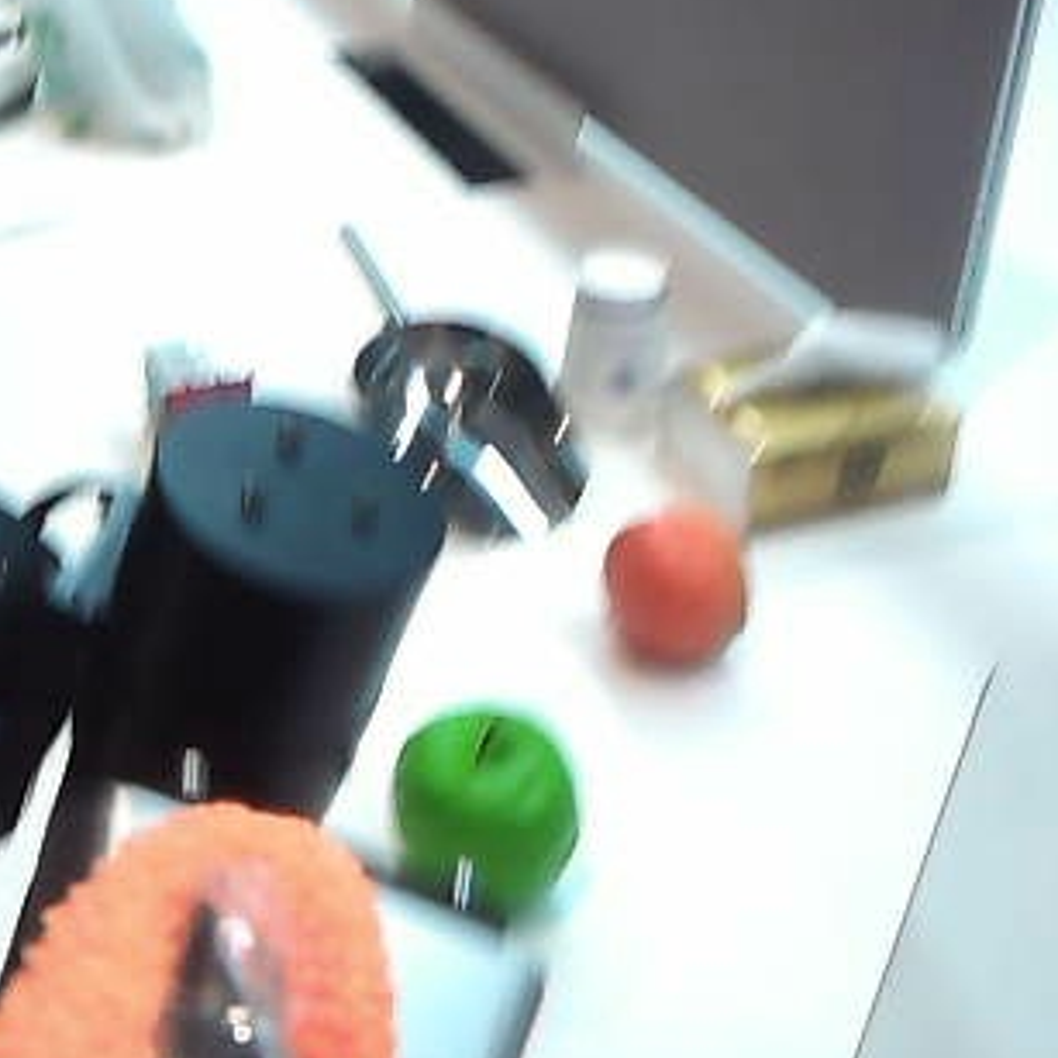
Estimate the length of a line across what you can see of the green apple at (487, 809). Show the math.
Physical size: about 7.4 cm
Edge pixels: (394, 809), (577, 809)
Apparent size = 577 - 394 = 183 px
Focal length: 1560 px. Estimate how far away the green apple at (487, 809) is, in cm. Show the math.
Distance = focal length * physical size / apparent size = 1560 * 7.4 / 183 = 63.1 cm
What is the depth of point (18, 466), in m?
0.959
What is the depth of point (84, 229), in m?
1.256
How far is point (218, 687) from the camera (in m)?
0.314
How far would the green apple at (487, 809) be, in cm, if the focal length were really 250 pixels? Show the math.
Distance = focal length * physical size / apparent size = 250 * 7.4 / 183 = 10.1 cm
